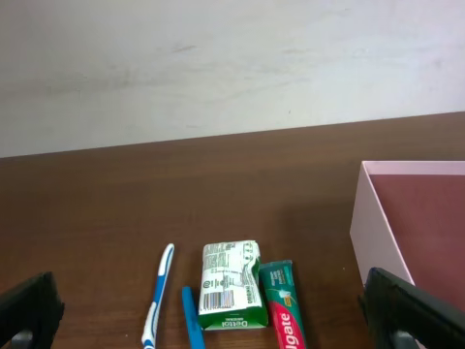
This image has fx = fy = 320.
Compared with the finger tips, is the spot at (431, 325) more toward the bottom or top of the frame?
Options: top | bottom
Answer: bottom
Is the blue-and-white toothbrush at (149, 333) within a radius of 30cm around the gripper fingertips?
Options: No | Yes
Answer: Yes
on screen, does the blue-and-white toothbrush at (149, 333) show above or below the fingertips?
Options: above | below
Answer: below
